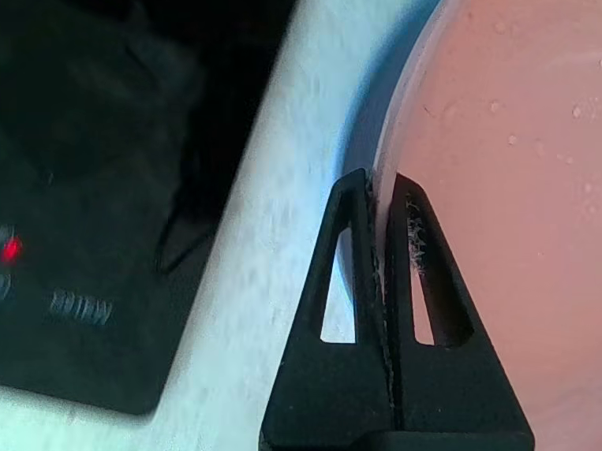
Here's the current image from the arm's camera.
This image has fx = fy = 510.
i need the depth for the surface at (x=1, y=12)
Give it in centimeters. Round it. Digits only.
16

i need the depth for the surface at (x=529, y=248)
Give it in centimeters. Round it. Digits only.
19

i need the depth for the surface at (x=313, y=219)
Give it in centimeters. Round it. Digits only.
19

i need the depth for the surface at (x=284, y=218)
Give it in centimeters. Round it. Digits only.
19

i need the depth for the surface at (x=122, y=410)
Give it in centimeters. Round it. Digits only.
20

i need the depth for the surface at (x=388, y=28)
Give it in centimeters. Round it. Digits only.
18

